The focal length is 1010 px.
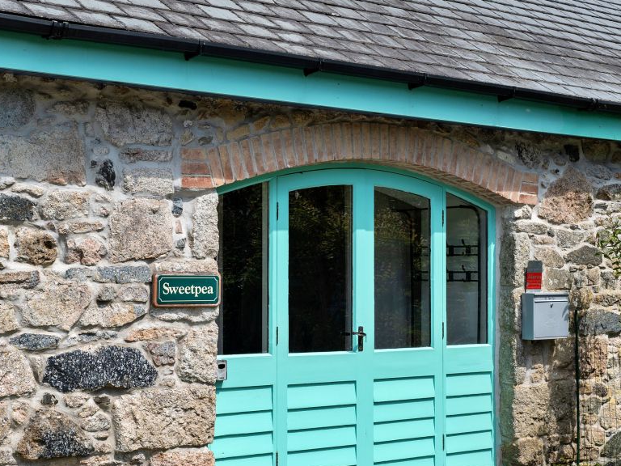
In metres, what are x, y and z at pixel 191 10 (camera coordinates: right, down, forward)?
(-0.75, -1.39, 6.32)

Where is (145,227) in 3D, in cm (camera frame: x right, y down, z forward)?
(-98, -3, 596)

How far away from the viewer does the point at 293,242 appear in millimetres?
6855

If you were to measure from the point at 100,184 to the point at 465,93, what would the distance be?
9.31ft

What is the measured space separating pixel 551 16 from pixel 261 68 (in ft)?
14.3

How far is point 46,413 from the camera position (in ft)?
18.0

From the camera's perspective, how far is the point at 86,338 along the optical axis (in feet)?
18.7

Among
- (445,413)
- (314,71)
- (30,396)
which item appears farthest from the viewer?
(445,413)

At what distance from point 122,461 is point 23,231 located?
1.45 meters

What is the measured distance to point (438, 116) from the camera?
7165 millimetres

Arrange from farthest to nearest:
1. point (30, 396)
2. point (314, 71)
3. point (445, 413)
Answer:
1. point (445, 413)
2. point (314, 71)
3. point (30, 396)

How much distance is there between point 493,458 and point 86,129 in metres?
4.21

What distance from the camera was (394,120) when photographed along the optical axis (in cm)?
718

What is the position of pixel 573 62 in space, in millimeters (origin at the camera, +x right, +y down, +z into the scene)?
(2192, -1420, 8659)

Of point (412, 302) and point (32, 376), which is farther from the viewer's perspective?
point (412, 302)

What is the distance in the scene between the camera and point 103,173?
583 centimetres

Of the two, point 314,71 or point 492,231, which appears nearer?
point 314,71

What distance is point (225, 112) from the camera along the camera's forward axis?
250 inches

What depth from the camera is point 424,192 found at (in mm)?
7604

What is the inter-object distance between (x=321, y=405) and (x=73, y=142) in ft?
8.23

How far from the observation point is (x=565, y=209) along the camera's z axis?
323 inches

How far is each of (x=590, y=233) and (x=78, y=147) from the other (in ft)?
14.7
